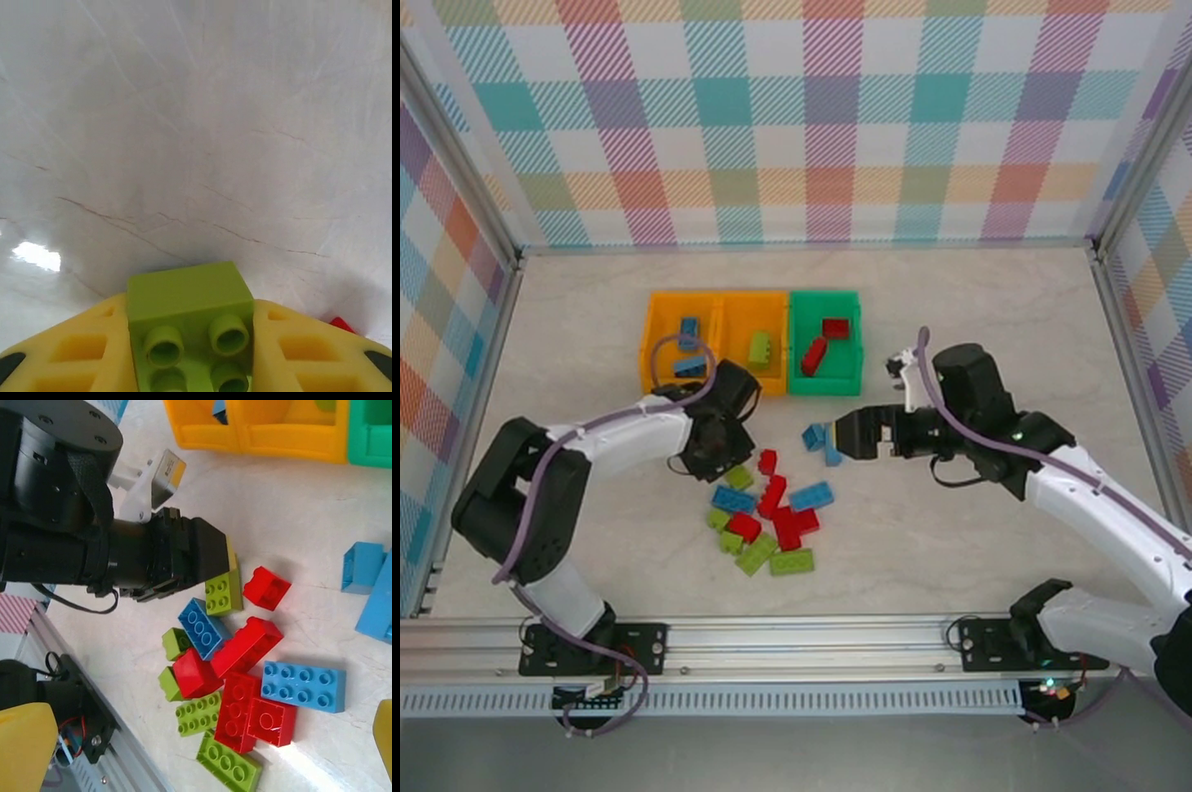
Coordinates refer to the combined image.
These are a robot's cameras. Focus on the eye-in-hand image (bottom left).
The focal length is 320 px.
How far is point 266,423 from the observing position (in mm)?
327

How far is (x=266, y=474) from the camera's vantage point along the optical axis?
1.130 feet

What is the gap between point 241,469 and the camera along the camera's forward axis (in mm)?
373

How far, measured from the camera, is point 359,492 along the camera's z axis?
26.8cm

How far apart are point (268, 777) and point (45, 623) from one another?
0.547m

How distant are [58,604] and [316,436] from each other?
1.807 ft

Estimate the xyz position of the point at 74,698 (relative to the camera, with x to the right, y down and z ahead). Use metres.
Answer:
(-0.174, 0.147, 0.466)

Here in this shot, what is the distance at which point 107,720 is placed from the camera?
430 millimetres

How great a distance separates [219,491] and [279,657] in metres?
0.215

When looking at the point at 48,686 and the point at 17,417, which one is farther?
the point at 48,686

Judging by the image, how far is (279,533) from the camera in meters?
0.316

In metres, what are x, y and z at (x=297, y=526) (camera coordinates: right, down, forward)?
(0.098, -0.066, 0.304)

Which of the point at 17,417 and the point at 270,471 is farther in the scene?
the point at 270,471

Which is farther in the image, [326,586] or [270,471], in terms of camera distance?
[270,471]

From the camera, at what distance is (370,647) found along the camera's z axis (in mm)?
237

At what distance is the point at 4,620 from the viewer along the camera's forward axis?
695mm

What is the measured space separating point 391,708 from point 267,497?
0.289 m
